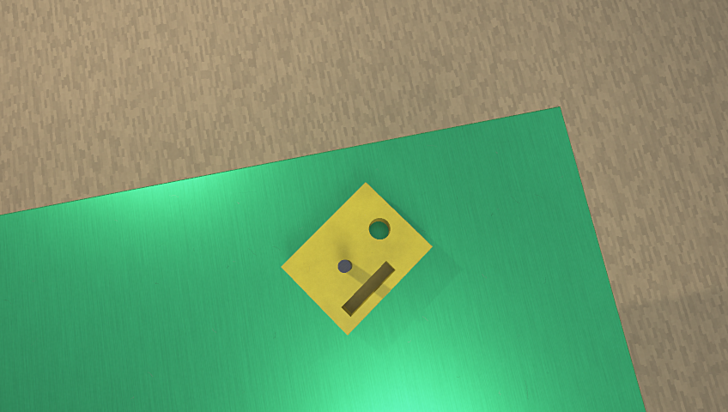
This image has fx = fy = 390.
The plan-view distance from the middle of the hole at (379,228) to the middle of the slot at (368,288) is 7.3 centimetres.
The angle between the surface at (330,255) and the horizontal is 0 degrees.
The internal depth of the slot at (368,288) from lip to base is 3.0 centimetres.
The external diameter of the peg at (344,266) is 1.4 centimetres.
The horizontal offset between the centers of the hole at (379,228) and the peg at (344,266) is 6.0 centimetres.
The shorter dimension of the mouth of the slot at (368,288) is 1.6 centimetres.
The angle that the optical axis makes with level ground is 82 degrees.
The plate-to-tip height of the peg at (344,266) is 4.8 centimetres.
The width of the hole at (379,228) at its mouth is 2.7 centimetres.
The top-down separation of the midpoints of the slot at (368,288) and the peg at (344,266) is 3.8 centimetres.
